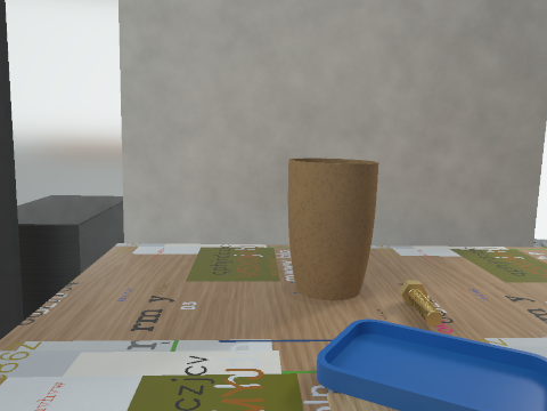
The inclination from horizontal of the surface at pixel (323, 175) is 90°.
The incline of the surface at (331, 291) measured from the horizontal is 77°.
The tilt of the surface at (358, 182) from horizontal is 90°.
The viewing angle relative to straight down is 81°.
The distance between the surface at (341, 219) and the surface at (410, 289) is 8 centimeters.
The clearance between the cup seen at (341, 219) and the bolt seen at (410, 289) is 3 centimeters.
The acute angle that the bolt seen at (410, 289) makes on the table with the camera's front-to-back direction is 1°.
